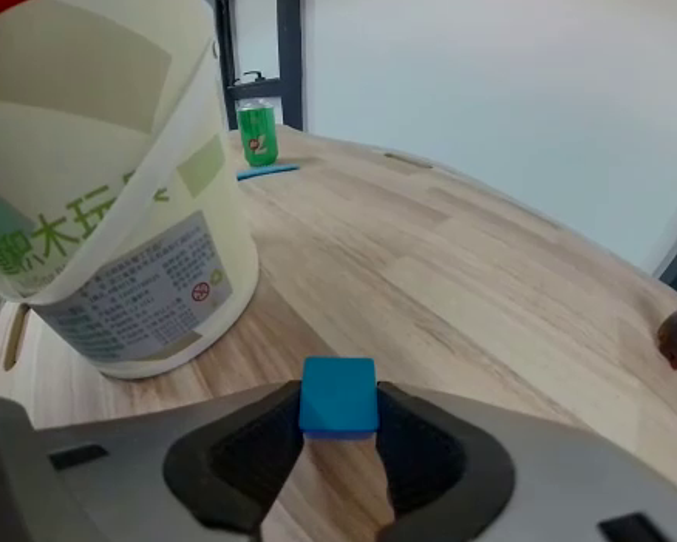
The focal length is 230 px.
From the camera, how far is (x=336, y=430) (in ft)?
0.29

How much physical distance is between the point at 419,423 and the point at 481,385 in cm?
8.9

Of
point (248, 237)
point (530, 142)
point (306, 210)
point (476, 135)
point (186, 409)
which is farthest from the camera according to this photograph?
point (476, 135)

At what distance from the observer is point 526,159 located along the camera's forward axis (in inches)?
20.98

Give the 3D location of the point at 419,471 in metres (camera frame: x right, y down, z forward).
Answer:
(0.028, 0.069, 0.063)

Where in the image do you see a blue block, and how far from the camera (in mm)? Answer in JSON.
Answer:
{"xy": [339, 396], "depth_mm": 98}

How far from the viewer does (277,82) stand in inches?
42.70

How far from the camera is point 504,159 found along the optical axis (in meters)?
0.58

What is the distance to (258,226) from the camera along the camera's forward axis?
0.26 meters

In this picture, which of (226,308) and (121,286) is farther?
(226,308)

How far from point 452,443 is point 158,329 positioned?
143 millimetres

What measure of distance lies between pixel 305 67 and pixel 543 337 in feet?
4.57

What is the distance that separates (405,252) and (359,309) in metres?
0.09

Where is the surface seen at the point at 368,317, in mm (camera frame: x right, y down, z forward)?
(22, 34, 167)

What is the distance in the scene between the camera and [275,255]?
0.22m

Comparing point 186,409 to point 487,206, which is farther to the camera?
point 487,206

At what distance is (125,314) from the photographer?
0.09 m

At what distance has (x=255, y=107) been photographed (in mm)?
343

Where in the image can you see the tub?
(104, 210)
